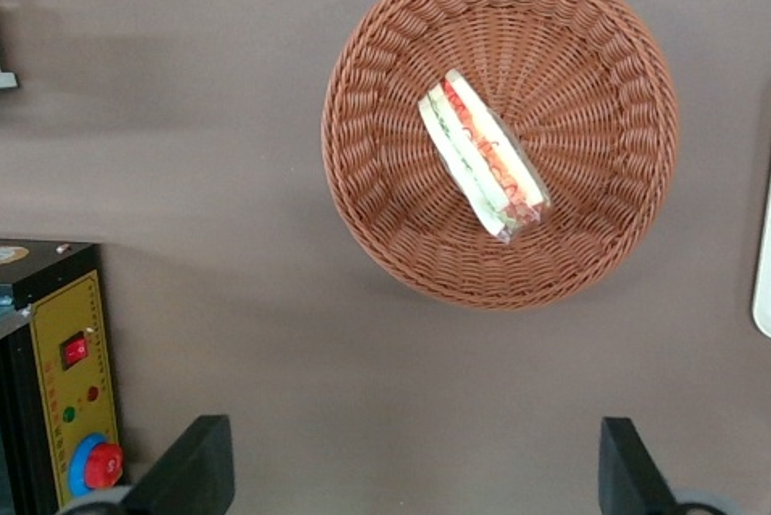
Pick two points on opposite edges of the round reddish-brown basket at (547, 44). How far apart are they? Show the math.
Real span ~ 28.8 cm
Edge pixels: (323, 130), (676, 130)
Span in the image = 676 - 323 = 353 px
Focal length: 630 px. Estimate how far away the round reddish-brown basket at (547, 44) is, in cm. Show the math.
Distance = focal length * real span / span in the image = 630 * 28.8 / 353 = 51.4 cm
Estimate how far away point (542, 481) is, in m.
0.66
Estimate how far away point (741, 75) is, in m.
0.55
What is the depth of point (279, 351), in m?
0.63
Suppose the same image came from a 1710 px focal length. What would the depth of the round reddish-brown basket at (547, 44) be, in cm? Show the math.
Distance = focal length * real span / span in the image = 1710 * 28.8 / 353 = 139.5 cm
